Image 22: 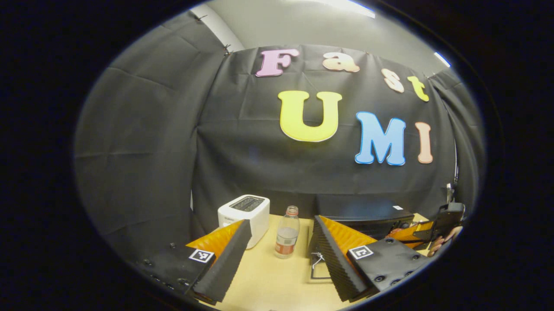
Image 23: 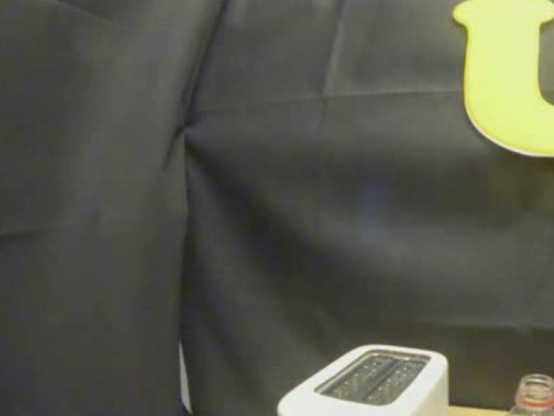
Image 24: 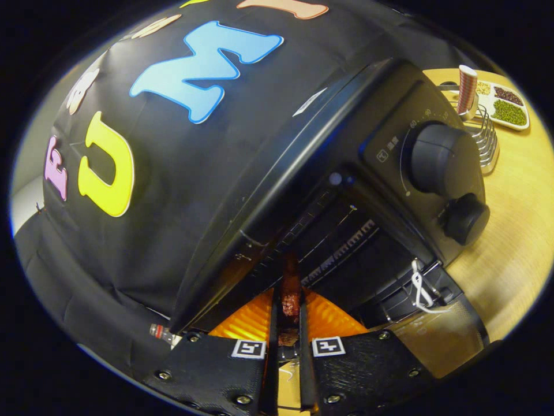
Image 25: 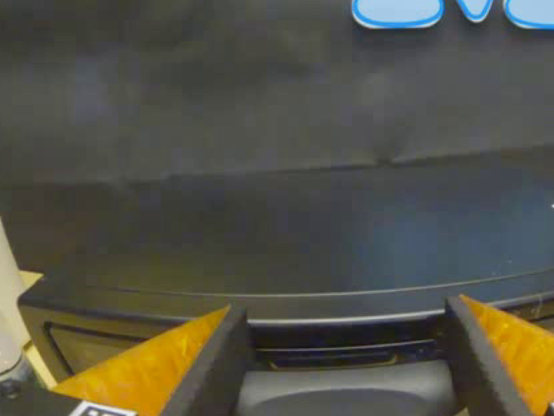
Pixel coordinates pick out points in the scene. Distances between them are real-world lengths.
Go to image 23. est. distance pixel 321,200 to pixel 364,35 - 341 millimetres
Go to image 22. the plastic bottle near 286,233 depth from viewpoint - 336 millimetres
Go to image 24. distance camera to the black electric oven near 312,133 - 59 millimetres
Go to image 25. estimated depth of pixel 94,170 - 511 millimetres
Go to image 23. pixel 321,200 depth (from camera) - 729 millimetres
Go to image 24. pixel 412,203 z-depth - 71 millimetres
